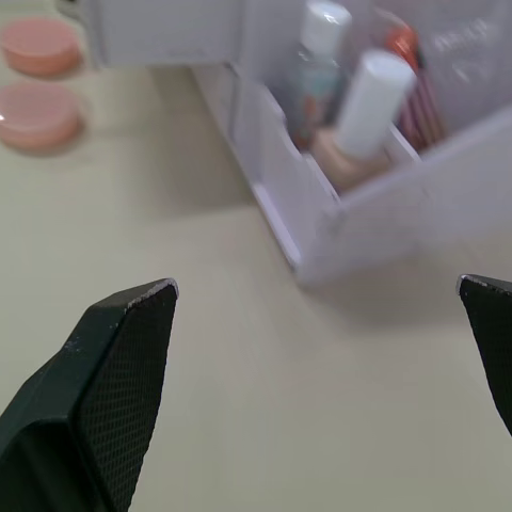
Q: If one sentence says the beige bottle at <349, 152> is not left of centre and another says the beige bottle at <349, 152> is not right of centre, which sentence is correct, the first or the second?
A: the first
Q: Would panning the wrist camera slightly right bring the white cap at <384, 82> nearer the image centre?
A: yes
